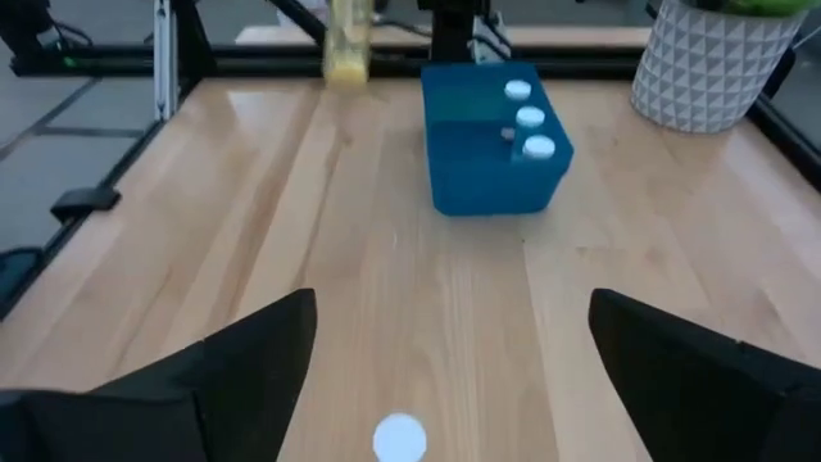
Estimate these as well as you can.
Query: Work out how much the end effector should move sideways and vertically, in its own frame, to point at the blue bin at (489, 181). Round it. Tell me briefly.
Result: You'd move 5 centimetres to the right and 3 centimetres down.
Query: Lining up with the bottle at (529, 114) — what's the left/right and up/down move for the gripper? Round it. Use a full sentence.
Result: Depth aside, aligning with the bottle at (529, 114) needs a move of 10 centimetres to the right and 2 centimetres up.
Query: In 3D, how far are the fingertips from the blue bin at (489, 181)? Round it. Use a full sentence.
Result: Measured at the fingertips, my distance to the blue bin is 26 centimetres.
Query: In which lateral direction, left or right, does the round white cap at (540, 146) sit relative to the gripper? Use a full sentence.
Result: To grasp the round white cap at (540, 146), the jaws have to slide right.
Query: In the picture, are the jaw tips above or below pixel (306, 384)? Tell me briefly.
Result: In the picture, the jaw tips are above pixel (306, 384).
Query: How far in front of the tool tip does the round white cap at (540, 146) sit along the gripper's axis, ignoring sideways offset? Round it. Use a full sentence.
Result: In the pointing direction, the distance still to close between the jaws and the round white cap at (540, 146) is 27 centimetres.
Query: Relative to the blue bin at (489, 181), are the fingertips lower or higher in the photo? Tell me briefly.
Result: The fingertips are lower in the photo.
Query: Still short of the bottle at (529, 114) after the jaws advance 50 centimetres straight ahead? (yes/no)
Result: no
